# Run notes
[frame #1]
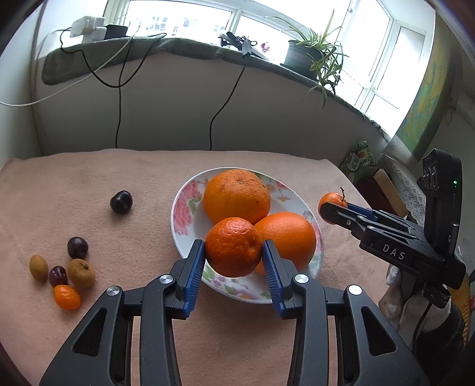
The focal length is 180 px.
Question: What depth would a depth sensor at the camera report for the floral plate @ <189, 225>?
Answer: 181 millimetres

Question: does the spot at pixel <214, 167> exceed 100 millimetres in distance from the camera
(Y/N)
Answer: Y

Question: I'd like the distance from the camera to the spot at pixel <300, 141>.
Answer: 587 millimetres

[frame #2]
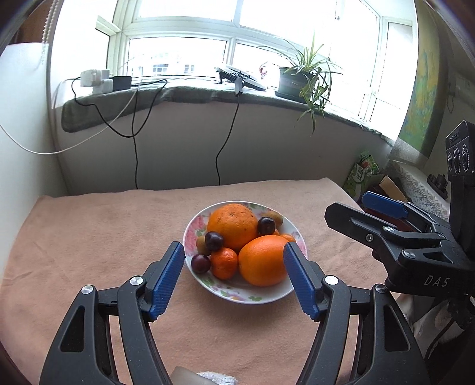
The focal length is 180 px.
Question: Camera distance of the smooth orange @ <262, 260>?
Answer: 194 millimetres

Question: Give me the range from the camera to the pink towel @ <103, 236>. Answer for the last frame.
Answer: 241 millimetres

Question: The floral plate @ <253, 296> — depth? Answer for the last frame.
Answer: 193 millimetres

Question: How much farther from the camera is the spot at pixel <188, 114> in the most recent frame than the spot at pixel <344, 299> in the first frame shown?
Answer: 350 millimetres

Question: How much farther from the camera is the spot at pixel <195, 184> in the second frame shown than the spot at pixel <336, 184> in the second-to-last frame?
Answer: 152 millimetres

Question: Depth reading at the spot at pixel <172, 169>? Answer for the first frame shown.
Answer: 262 millimetres

